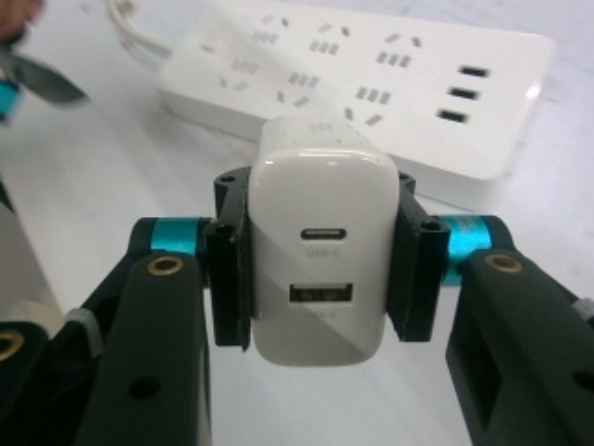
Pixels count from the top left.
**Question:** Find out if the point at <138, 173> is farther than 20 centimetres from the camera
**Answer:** yes

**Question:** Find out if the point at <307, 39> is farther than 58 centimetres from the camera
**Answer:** no

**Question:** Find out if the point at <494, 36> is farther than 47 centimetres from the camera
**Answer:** no

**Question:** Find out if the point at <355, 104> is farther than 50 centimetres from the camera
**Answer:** no

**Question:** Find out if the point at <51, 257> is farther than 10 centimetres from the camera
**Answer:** yes

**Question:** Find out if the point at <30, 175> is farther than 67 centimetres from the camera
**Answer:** no

